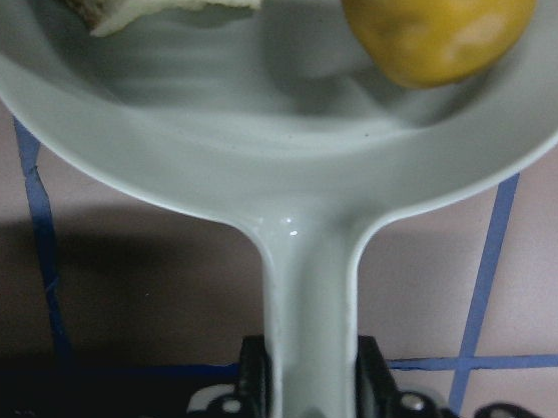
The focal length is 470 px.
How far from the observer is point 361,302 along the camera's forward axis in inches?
10.45

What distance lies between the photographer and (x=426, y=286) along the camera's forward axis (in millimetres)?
264

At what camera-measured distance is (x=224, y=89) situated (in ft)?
0.635

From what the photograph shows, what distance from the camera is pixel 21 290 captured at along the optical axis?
0.247 metres

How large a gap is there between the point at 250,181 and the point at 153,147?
0.127ft

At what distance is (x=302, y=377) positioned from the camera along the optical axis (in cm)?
14.7

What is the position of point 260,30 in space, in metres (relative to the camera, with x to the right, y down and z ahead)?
(-0.007, -0.074, 0.190)

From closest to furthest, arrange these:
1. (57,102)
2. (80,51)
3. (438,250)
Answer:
(57,102) → (80,51) → (438,250)

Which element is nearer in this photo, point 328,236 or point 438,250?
point 328,236

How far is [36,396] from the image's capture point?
0.899 feet

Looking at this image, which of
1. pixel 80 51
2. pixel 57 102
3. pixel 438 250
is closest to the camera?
pixel 57 102

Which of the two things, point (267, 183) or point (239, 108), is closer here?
point (267, 183)

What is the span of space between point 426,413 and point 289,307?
52 mm

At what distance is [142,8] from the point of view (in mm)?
176

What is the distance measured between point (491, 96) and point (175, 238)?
160 millimetres

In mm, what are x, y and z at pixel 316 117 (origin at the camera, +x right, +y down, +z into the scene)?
(16, -39, 196)

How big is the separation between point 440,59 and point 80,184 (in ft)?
0.561

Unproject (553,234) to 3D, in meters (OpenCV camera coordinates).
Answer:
(0.151, 0.014, 0.257)

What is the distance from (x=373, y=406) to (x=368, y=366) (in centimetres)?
1.3

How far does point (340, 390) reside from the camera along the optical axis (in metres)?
0.146

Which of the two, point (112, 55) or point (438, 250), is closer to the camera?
point (112, 55)

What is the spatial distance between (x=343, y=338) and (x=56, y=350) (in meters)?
0.191

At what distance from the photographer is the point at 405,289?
26.4 centimetres
